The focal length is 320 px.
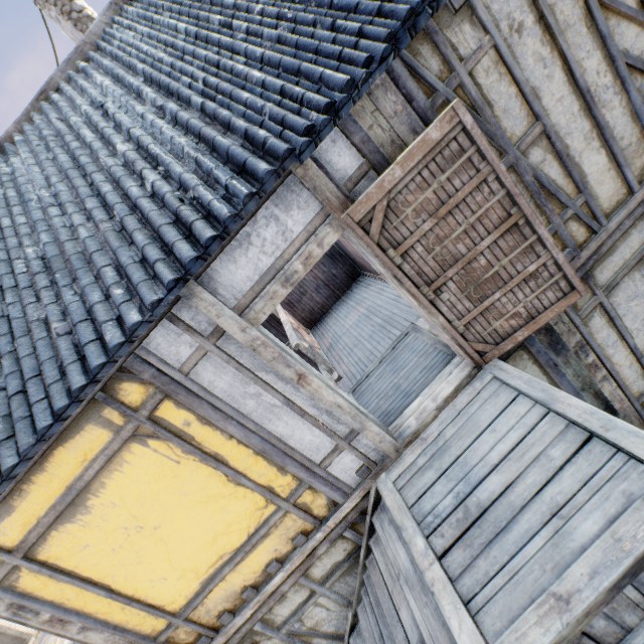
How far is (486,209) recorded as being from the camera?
2.74 m

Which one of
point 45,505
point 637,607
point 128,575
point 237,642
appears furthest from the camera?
point 237,642

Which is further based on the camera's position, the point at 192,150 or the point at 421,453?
the point at 421,453

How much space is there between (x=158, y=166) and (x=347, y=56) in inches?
67.0

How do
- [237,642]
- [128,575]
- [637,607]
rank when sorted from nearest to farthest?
1. [637,607]
2. [128,575]
3. [237,642]

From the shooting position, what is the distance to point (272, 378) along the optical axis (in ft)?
10.2

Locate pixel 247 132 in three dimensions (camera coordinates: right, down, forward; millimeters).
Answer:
(-525, -1328, 2254)

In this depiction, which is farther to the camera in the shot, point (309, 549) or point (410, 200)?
point (309, 549)

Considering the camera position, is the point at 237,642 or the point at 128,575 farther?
the point at 237,642

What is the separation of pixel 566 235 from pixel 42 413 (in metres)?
4.85

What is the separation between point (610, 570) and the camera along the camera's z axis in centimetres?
185

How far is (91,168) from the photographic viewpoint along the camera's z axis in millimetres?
3084

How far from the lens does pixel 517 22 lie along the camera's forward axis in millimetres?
2760

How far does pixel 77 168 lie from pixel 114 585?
4.30 metres

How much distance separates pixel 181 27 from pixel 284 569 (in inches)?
231

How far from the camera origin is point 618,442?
2188 mm

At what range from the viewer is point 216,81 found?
2639 mm

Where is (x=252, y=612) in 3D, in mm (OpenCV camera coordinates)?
(-806, 3346, 3711)

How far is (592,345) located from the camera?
151 inches

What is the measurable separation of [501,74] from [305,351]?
4.19 m

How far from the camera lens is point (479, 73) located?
2.80 m

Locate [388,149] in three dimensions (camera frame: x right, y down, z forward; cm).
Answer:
(58, -150, 280)

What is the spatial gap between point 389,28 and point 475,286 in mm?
2087
